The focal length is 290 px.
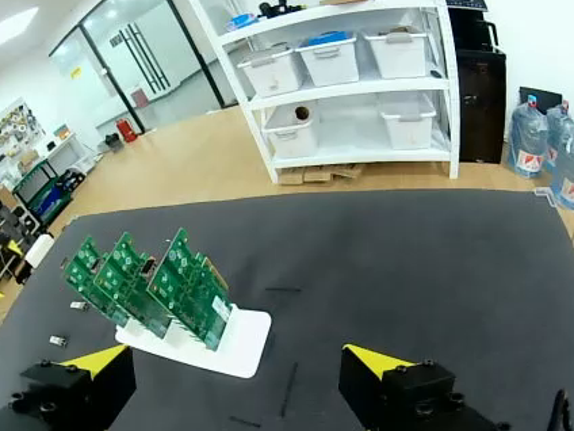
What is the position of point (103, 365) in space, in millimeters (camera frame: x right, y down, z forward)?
(-59, 48, 70)

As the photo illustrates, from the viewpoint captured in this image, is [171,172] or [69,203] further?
[69,203]

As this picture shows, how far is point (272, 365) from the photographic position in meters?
0.264

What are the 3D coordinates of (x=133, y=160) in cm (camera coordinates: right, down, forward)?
(-190.8, -74.7, 320.5)

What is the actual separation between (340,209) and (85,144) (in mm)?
4991

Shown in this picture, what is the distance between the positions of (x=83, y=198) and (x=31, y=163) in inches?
50.16

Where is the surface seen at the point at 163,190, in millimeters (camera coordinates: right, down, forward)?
(-1055, -235, 2295)

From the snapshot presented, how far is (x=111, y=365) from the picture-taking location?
7.4cm

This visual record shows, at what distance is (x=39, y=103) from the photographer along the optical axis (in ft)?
9.696

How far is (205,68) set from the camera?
315.6cm

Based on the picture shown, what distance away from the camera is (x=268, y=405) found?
0.229 meters

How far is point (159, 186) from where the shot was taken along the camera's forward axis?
2386mm

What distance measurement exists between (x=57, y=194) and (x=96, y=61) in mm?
2110

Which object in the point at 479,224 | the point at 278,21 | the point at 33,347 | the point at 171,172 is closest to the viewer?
the point at 479,224

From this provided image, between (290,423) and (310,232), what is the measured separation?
0.248 m

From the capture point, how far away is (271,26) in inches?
46.71

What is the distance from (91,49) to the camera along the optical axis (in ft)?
9.829

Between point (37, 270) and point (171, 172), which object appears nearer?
point (37, 270)

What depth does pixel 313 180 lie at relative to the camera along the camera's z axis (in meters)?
1.752

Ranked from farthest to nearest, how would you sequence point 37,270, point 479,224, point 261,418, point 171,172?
1. point 171,172
2. point 37,270
3. point 479,224
4. point 261,418

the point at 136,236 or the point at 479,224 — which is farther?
the point at 136,236

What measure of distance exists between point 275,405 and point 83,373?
0.732 ft

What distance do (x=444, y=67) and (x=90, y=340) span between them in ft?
5.802
